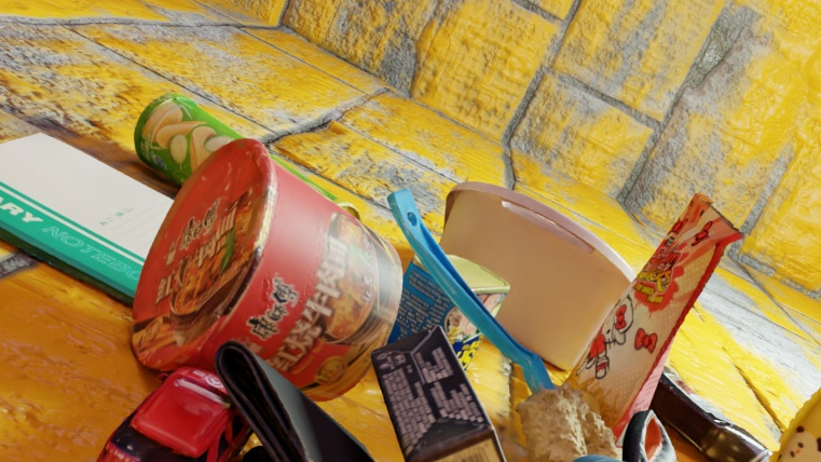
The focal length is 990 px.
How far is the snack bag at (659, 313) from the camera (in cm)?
71.6
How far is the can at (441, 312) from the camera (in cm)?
73.4
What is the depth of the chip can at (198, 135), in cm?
85.2
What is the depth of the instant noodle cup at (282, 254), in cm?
57.2
